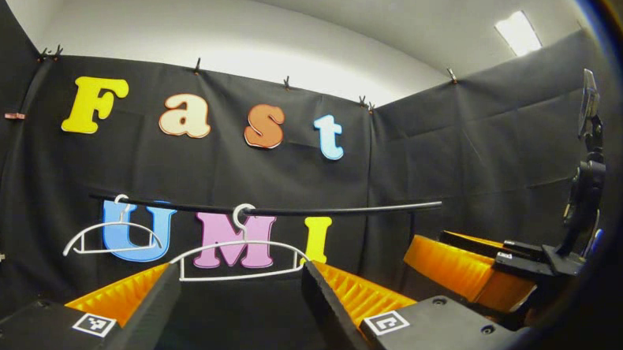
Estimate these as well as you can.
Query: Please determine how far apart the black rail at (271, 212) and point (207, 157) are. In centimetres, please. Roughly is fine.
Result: 64 centimetres.
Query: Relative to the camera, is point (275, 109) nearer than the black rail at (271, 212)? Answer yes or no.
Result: No.
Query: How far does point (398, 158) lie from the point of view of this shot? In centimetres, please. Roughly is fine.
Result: 116 centimetres.
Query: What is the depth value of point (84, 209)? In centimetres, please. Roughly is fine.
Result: 69 centimetres.
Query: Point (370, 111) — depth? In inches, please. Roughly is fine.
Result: 54 inches.
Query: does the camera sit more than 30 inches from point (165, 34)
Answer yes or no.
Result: Yes.
